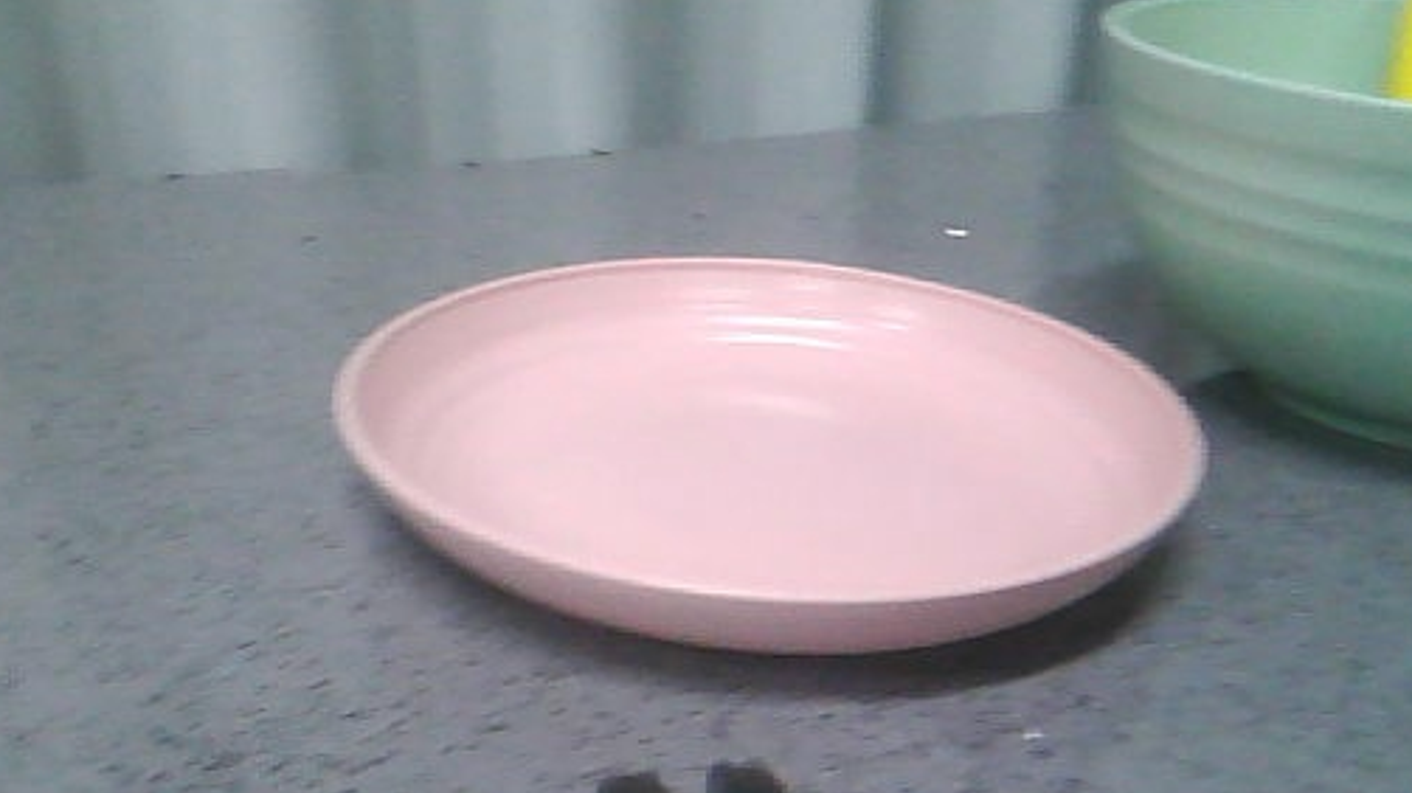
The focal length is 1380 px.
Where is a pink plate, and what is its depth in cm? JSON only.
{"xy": [704, 451], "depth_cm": 35.7}
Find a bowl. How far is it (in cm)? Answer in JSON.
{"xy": [1379, 248], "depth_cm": 31.2}
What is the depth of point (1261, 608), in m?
0.303
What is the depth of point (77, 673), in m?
0.268
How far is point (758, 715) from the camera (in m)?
0.262
